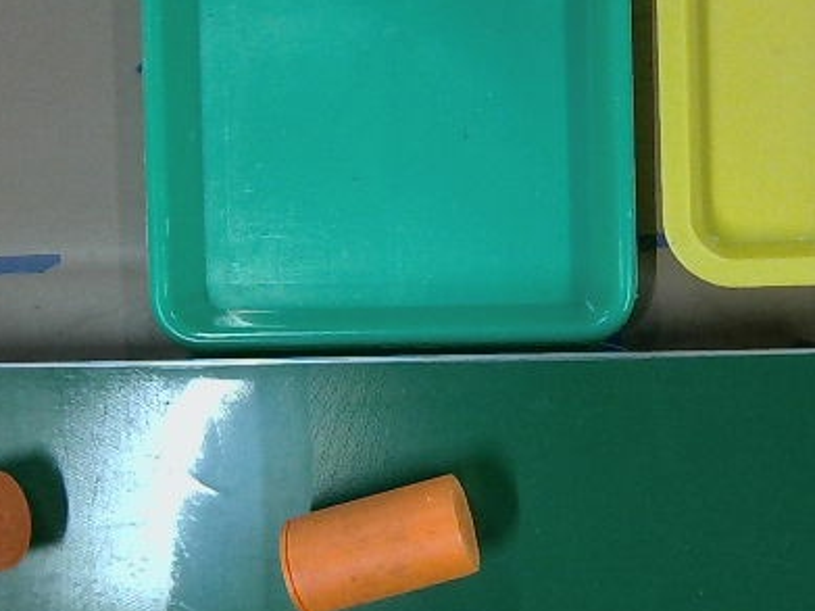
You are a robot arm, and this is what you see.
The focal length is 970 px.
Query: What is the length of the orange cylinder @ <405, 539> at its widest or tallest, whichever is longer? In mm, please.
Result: ~88 millimeters
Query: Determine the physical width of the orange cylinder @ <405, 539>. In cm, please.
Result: ~4.5 centimeters
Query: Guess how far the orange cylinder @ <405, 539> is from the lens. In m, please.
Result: ~0.436 meters
